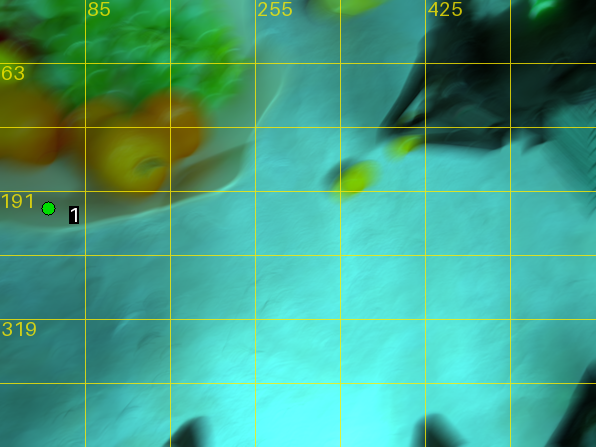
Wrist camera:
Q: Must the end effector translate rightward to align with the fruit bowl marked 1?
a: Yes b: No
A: b
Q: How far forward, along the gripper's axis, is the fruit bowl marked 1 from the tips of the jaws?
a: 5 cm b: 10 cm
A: b
